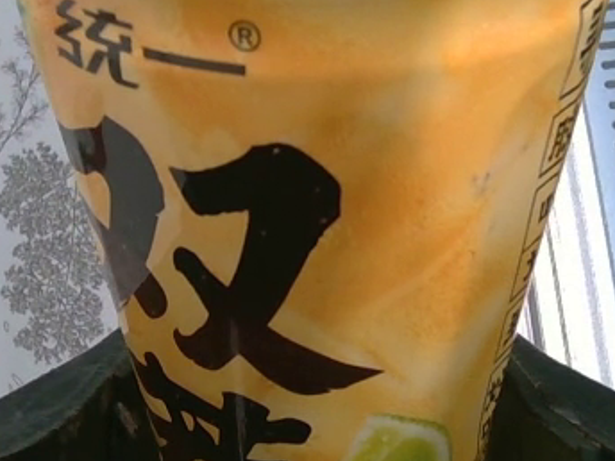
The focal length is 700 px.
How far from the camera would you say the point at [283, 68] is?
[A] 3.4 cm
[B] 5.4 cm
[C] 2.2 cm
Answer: B
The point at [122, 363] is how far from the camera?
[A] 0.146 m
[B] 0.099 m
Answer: B
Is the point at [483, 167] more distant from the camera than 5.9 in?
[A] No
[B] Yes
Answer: A
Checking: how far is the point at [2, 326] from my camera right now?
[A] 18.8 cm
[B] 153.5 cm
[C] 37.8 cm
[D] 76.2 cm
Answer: C
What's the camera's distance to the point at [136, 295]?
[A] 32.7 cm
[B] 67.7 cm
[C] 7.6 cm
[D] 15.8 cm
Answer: C
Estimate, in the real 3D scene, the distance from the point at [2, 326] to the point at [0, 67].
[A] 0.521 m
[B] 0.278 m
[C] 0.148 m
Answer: C
